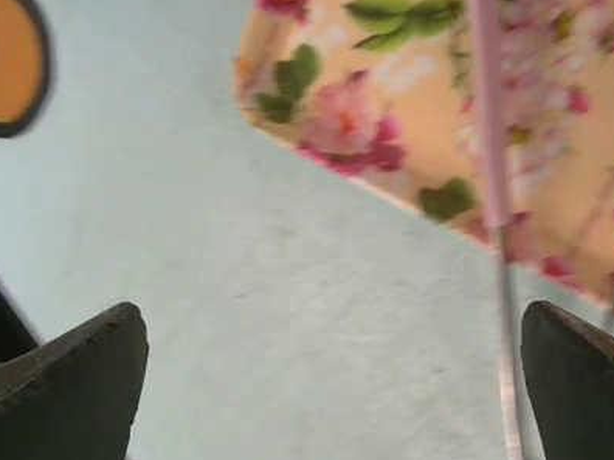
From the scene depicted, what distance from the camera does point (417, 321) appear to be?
253mm

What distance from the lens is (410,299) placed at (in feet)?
0.83

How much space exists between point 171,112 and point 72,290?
0.354ft

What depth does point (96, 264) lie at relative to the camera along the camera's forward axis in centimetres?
32.6

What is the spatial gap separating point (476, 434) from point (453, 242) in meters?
0.07

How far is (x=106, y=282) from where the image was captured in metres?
0.33

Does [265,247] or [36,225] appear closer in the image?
[265,247]

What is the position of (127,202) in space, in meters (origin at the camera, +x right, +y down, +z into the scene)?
(-0.083, -0.013, 0.313)

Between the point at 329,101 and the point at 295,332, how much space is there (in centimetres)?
9.5

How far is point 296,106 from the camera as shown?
264 millimetres

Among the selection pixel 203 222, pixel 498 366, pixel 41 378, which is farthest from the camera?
pixel 203 222

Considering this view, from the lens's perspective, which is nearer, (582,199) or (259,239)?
(582,199)

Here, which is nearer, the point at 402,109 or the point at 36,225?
the point at 402,109

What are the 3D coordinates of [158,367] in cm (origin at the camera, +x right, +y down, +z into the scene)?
(-6.9, 6.5, 31.5)

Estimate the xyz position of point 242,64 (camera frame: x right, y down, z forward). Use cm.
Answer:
(-2.4, -6.3, 25.7)

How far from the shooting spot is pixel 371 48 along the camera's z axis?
0.807ft

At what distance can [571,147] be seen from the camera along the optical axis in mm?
217

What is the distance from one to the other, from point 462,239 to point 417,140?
4.0cm

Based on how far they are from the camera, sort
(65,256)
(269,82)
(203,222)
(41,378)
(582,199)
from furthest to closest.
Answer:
(65,256)
(203,222)
(269,82)
(582,199)
(41,378)

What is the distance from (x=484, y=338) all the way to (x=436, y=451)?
0.165 ft

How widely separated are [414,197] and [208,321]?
117mm

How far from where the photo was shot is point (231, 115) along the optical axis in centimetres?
28.2

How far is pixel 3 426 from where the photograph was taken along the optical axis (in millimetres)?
88
